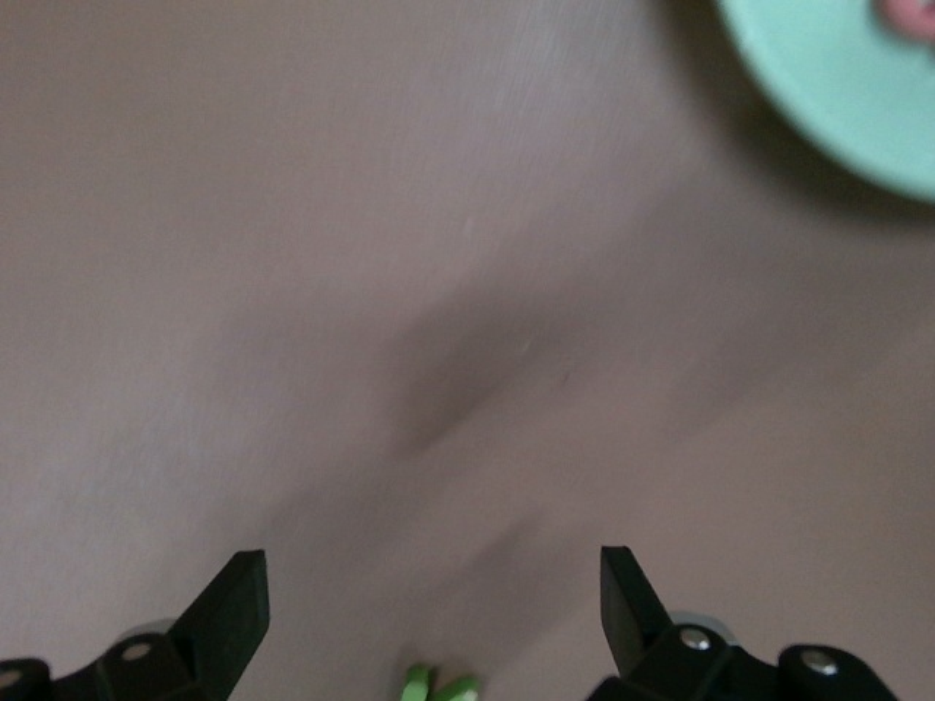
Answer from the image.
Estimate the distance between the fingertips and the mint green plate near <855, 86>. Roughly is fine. From the end effector fingertips to the mint green plate near <855, 86> it is 20 centimetres.
